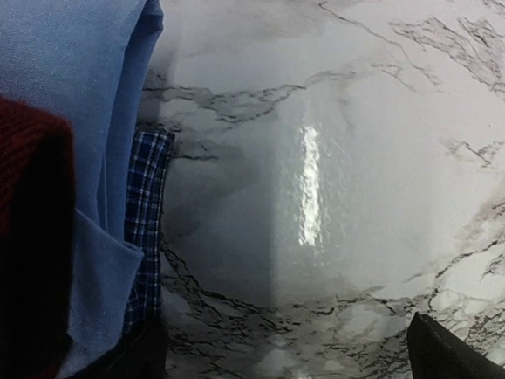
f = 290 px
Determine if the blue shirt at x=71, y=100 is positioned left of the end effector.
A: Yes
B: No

A

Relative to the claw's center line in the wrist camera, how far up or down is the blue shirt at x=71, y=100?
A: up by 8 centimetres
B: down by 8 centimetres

A

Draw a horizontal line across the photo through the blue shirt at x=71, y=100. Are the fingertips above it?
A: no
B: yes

A

